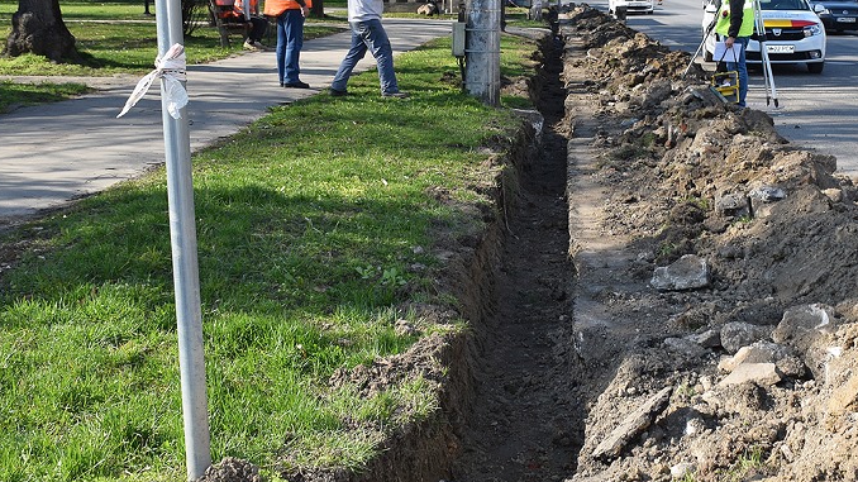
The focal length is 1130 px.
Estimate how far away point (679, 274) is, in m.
6.637
